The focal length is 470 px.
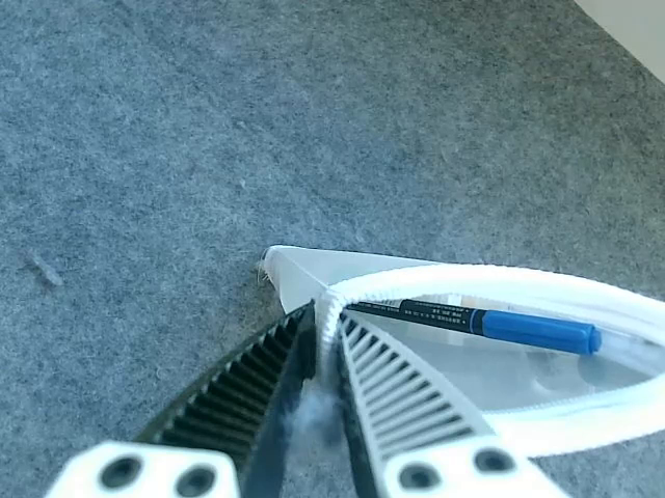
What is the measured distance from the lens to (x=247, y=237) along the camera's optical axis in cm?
32.4

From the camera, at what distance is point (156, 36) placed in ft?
1.139

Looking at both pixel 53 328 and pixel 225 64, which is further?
pixel 225 64

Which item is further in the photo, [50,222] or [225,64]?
[225,64]

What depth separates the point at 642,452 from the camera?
1.101 feet

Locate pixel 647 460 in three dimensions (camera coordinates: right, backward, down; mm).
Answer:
(228, -335, 151)

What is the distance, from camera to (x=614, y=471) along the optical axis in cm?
32.8

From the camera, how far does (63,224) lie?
30.3cm

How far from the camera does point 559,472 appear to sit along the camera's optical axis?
1.050 ft

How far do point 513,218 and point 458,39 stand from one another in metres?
0.159

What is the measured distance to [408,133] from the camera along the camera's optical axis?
0.367 meters

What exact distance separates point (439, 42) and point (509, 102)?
7.7cm

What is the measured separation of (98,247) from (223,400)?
0.807ft

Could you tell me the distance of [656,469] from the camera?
1.097 ft

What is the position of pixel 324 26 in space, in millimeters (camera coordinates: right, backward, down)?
(-4, -376, -178)

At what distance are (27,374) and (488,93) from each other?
1.268ft

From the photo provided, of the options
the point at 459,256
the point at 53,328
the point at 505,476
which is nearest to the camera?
the point at 505,476

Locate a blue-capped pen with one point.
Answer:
(489, 325)
